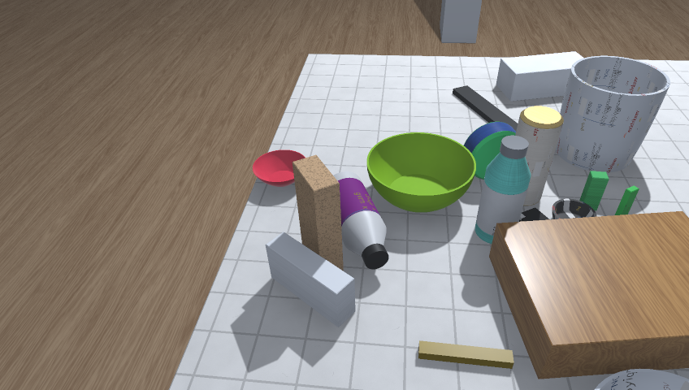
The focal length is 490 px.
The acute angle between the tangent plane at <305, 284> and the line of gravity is 0 deg.
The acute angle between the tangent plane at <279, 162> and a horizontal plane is 46 deg.
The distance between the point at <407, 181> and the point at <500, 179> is 7.1 inches.
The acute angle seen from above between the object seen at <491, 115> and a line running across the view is 68 deg.
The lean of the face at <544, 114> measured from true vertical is 90 deg.
